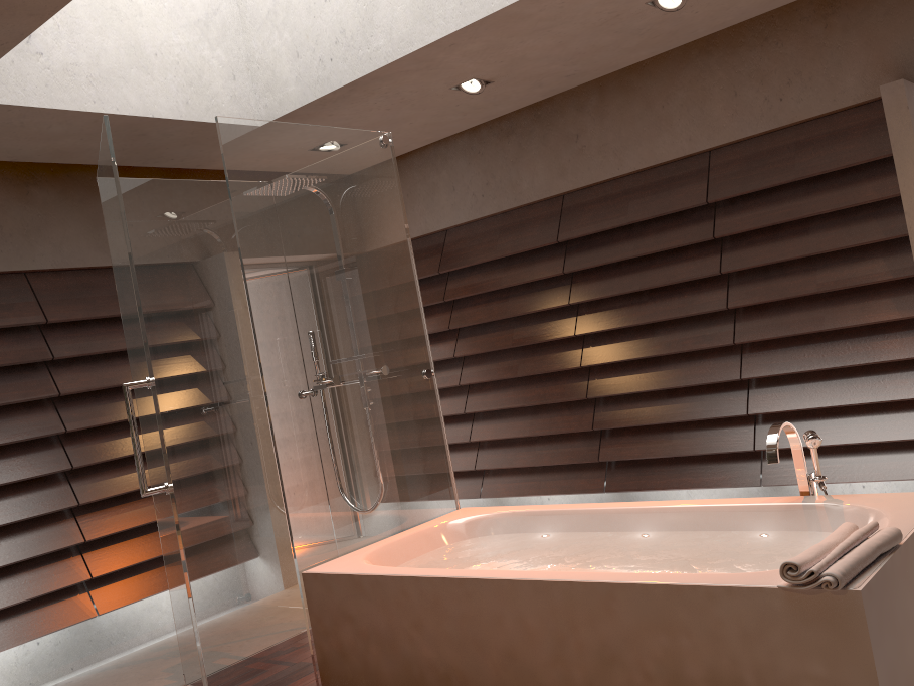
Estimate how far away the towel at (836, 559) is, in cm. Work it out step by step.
Opposite edges: (799, 587), (893, 527)
Actual span: about 27.3 cm
Span in pixels = sqrt((893 - 799)^2 + (587 - 527)^2) = 112 px
Focal length: about 890 px
Depth = focal length * actual span / span in pixels = 890 * 27.3 / 112 = 216.9 cm
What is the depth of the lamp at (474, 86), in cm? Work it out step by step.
Opposite edges: (453, 86), (487, 86)
Actual span: about 17.4 cm
Span in pixels = 487 - 453 = 34 px
Depth = focal length * actual span / span in pixels = 890 * 17.4 / 34 = 455.5 cm
